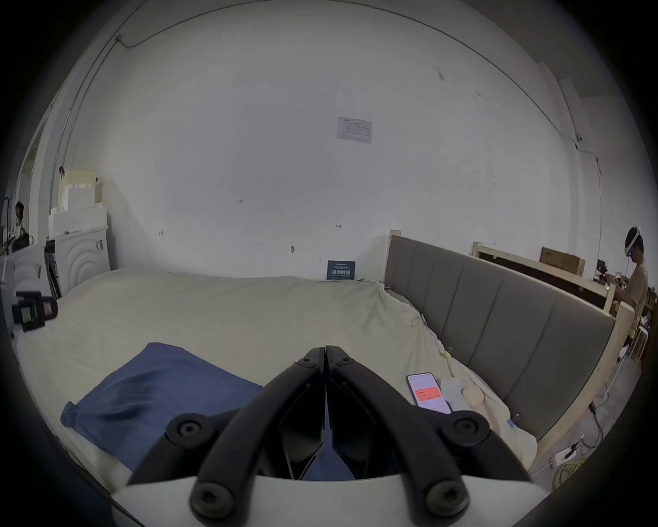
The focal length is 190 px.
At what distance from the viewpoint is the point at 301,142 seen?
3.366 ft

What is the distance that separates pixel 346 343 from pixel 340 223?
0.783 m

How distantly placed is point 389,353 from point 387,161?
3.646ft

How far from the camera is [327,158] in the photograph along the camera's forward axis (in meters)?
1.069

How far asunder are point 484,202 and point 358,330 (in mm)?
1535

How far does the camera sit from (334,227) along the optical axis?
117.9cm

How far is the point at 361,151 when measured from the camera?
107.8cm

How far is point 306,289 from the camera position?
3.315ft

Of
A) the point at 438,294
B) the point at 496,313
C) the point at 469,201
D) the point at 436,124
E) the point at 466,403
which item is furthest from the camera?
the point at 469,201

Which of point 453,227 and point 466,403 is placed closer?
point 466,403

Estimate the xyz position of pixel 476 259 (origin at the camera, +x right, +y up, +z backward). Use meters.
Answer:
(0.440, 0.012, -0.475)

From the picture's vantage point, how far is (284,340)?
568 millimetres

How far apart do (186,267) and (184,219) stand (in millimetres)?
331

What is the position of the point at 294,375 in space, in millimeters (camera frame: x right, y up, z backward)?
(-15, -48, -73)

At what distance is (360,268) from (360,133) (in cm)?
87.7

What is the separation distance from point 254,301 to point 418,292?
28.04 inches

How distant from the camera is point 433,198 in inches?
47.04

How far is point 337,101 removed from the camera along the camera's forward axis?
0.969m

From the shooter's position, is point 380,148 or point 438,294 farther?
point 380,148

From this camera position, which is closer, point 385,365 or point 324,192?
point 385,365

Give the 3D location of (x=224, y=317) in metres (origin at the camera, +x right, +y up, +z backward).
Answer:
(-0.389, -0.201, -0.642)

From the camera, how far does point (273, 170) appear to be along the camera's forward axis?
1.050 metres

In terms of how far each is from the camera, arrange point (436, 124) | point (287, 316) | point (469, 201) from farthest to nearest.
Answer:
point (469, 201) > point (436, 124) > point (287, 316)
